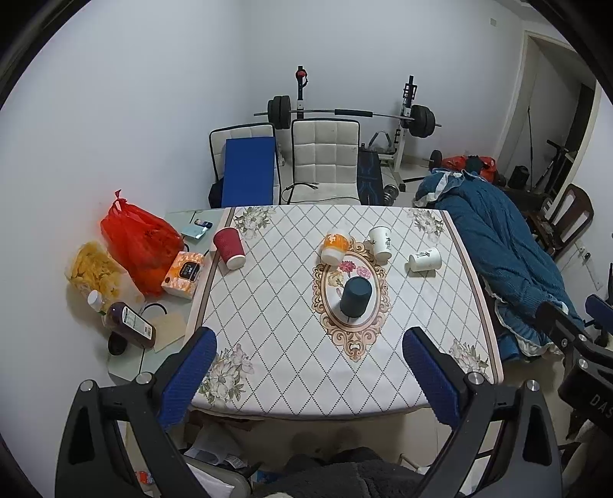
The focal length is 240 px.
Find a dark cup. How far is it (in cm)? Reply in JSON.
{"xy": [356, 297], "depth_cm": 51.0}
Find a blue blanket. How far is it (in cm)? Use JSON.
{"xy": [510, 261], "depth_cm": 101.7}
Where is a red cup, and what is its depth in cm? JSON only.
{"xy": [229, 248], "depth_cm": 64.5}
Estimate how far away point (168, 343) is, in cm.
53.2
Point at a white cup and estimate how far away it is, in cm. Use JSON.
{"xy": [380, 242], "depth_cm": 65.7}
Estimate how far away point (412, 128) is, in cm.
175.0
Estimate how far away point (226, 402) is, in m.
0.447
